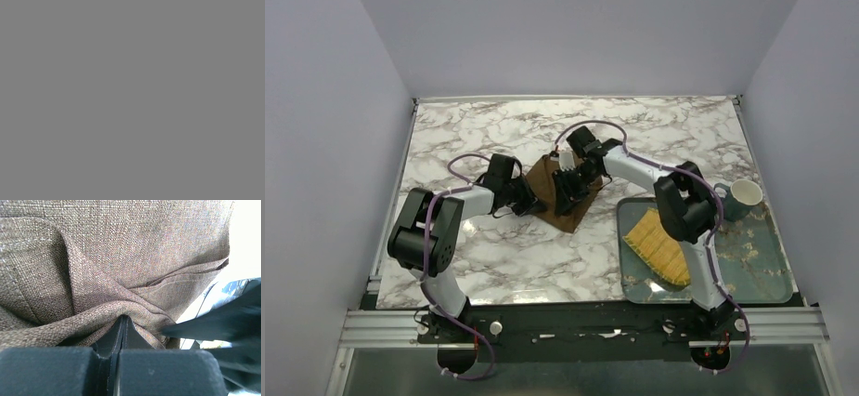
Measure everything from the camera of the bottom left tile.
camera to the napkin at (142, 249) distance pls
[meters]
about 0.131 m
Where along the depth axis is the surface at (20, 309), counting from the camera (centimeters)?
about 8.4 cm
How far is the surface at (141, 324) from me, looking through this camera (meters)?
about 0.162 m
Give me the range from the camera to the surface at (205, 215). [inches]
about 6.7 in
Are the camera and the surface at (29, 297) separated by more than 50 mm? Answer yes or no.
yes
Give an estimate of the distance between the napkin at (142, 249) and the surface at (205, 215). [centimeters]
about 9.5 cm
